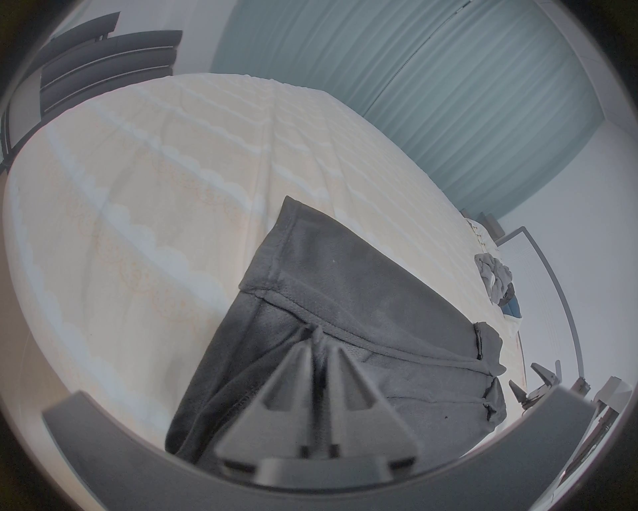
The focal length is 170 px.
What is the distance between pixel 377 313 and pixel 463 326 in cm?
21.9

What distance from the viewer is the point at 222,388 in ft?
0.208

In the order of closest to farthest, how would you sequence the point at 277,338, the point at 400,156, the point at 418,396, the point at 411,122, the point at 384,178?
the point at 277,338 → the point at 418,396 → the point at 384,178 → the point at 400,156 → the point at 411,122

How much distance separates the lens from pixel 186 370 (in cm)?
6.2

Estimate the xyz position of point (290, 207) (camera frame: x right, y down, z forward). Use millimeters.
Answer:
(-23, -40, 139)

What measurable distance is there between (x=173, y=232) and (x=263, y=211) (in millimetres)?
68

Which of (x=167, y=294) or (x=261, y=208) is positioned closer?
(x=167, y=294)

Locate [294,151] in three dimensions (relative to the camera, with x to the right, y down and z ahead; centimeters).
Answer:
(-3.3, -14.2, 21.1)

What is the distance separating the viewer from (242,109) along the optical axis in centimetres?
20.6

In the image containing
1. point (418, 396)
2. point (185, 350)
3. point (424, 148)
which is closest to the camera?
point (185, 350)

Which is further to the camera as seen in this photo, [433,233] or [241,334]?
[433,233]

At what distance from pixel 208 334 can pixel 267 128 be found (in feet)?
0.837

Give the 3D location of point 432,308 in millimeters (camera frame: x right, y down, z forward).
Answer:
(145, 67, 190)

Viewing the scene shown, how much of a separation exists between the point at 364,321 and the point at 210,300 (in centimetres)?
10.5

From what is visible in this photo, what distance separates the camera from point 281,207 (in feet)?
0.455

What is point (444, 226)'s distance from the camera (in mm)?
487

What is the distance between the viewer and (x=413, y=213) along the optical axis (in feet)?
1.151

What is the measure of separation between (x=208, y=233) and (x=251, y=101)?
1.001 ft

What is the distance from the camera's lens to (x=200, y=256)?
0.306 ft

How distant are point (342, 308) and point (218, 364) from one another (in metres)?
0.083

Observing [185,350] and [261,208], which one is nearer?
[185,350]

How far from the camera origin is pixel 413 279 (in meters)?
0.195

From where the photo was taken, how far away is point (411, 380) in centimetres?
12.5
